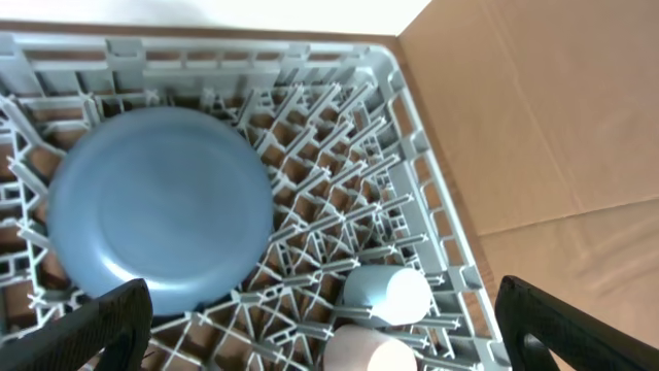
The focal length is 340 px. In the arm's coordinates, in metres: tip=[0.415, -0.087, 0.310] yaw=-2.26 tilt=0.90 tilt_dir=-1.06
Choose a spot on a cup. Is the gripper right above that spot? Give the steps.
Cup: pixel (362, 349)
Spot straight below the gripper: (205, 316)
Offset right in the picture ≈ 0.150 m
Offset up in the picture ≈ -0.029 m
Picture right, in the arm's axes = (cos(yaw), sin(yaw)) = (cos(-2.26), sin(-2.26)) = (-0.636, -0.772)
Picture up, in the arm's axes = (-sin(yaw), cos(yaw)) = (0.772, -0.636)
Move = offset right × picture right + offset up × picture up = 0.150 × (-0.636, -0.772) + (-0.029) × (0.772, -0.636) = (-0.118, -0.097) m
Target = tip + move = (0.415, -0.087) + (-0.118, -0.097) = (0.297, -0.184) m
Length of the move = √((-0.118)² + (-0.097)²) = 0.153 m
Lined up (within 0.02 m)? 0.153 ≥ 0.02, so no
